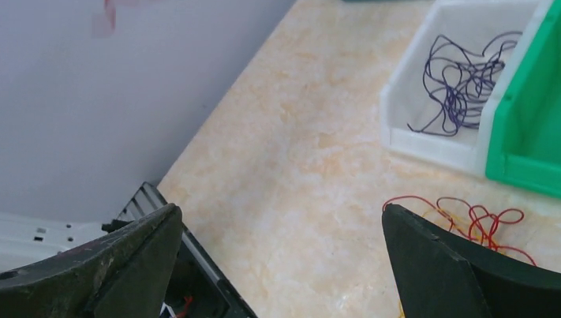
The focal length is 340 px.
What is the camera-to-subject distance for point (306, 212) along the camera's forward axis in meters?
0.456

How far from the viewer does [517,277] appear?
2.62 inches

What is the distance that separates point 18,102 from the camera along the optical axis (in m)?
0.583

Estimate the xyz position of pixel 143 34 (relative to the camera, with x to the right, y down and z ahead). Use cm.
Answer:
(-25.9, -23.7, 65.6)

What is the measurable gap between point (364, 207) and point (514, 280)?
35.0 cm

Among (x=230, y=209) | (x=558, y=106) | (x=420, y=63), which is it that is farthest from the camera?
(x=230, y=209)

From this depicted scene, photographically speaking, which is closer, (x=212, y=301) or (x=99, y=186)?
(x=212, y=301)

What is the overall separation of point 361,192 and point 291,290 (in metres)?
0.148

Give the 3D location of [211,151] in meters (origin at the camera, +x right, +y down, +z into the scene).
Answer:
(-0.132, -0.015, 0.667)

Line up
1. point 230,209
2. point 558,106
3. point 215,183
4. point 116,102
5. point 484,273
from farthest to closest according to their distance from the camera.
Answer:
point 116,102
point 215,183
point 230,209
point 558,106
point 484,273

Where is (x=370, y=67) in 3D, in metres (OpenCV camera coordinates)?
(0.138, -0.140, 0.519)

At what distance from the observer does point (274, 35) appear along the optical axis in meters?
0.744

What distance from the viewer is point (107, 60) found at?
0.636 m

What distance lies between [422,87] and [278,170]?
0.239 meters

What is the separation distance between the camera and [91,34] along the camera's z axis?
1.997 feet

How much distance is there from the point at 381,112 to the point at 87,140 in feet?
1.832

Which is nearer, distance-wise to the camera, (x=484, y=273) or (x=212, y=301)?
(x=484, y=273)

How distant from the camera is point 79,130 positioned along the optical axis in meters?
0.648

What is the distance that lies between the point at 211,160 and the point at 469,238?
0.460 m

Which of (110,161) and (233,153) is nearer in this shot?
(233,153)

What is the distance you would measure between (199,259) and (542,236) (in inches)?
17.36

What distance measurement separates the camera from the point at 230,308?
0.450m

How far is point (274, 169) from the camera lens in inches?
21.11
